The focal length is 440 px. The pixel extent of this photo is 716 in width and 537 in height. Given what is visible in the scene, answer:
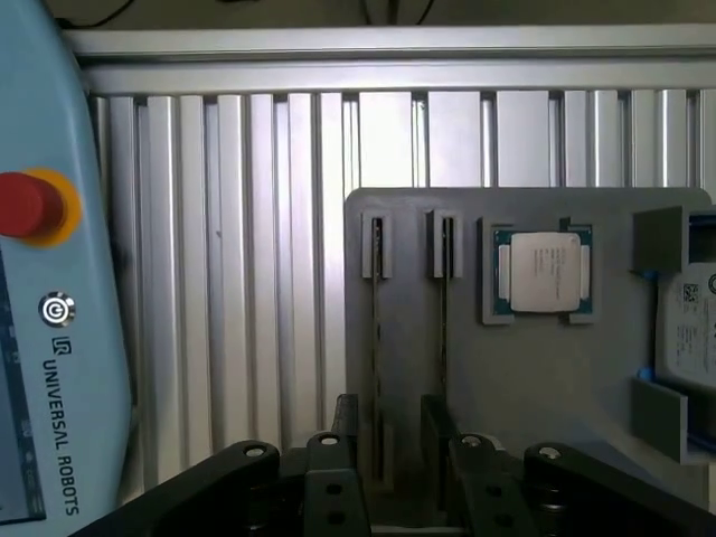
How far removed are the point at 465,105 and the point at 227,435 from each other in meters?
0.23

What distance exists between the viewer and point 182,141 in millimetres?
251

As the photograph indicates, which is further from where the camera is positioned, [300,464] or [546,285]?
[546,285]

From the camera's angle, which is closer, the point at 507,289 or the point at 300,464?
the point at 300,464

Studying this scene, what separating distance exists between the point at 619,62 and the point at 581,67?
0.02 meters

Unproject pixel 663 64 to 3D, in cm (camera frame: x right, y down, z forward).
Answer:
(17.9, -12.2, 25.3)

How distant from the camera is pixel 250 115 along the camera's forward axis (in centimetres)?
25.3

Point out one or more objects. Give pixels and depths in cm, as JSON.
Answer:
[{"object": "grey tray", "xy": [526, 379], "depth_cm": 24.7}, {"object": "ram", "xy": [377, 336], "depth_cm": 24.2}, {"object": "pale blue pendant", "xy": [56, 370], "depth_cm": 21.4}, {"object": "drive", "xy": [689, 336], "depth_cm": 21.8}, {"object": "processor chip", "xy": [543, 272], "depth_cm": 23.2}]

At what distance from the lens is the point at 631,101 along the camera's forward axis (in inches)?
10.01

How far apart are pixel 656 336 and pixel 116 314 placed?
0.29 m

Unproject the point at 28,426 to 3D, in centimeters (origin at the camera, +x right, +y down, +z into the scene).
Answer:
(-16.4, 7.7, 21.8)

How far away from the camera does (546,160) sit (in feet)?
0.83

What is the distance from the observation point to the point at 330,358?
25.2 centimetres

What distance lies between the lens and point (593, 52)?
25.3 cm

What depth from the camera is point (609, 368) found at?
0.25 m

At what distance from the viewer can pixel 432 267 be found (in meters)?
0.23

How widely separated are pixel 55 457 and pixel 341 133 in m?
0.23
